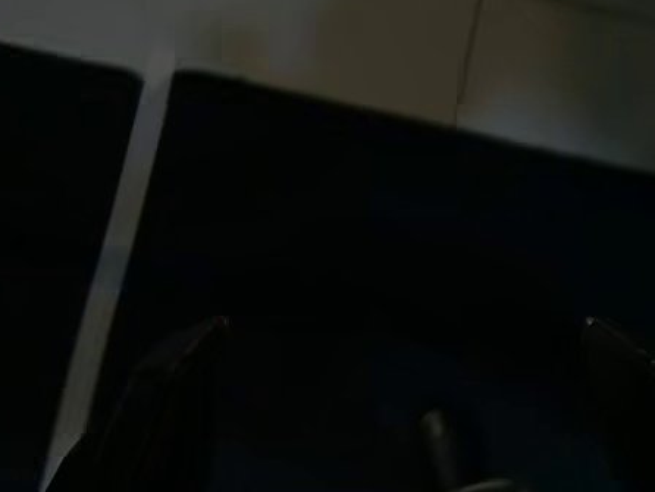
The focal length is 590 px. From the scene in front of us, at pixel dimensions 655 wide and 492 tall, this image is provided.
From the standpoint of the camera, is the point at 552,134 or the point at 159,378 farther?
the point at 552,134

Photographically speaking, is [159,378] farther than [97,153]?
No

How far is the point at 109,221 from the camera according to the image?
620 mm

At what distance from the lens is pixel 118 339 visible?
0.60 m

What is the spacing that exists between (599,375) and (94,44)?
662mm

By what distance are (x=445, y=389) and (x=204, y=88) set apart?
0.40 meters

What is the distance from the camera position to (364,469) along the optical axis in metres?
0.57

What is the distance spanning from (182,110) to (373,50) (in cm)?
21.1

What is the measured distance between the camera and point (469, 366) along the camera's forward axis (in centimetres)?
57.6

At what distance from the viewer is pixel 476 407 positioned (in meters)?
0.57

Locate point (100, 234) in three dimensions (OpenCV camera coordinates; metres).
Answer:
(-0.232, -0.012, 0.619)

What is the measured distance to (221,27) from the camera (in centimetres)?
64.0

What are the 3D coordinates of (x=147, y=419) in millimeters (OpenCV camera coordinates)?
(-23, 22, 76)

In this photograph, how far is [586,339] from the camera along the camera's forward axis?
0.10 metres

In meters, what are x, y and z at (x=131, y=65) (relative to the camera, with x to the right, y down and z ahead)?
(-0.205, -0.190, 0.639)

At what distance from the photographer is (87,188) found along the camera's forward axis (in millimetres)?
625

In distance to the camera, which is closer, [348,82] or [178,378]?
[178,378]

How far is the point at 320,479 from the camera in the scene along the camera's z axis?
0.57 metres

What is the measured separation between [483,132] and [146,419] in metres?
0.59

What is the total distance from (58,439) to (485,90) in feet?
1.86

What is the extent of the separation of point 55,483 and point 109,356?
0.57 meters
